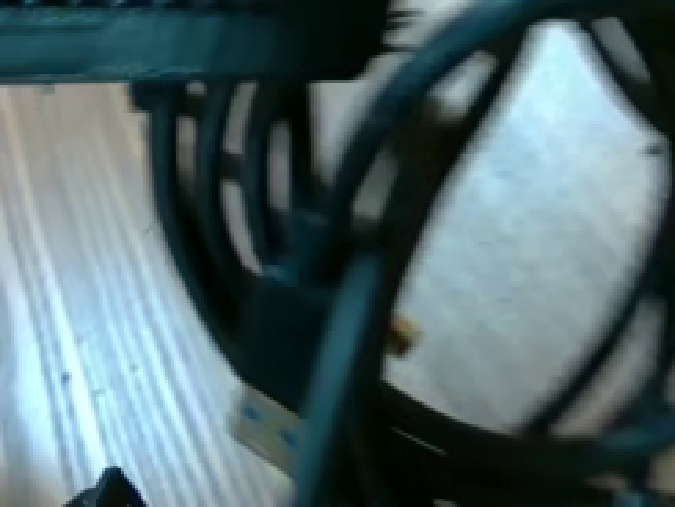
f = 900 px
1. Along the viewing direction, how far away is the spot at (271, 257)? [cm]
Roughly 12.7 centimeters
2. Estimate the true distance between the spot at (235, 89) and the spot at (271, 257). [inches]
Roughly 1.0 inches
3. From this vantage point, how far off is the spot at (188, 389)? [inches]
Roughly 14.4 inches
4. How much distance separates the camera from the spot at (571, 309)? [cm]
Roughly 30.7 centimeters
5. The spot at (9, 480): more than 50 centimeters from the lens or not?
No
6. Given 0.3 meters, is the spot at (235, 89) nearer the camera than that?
Yes
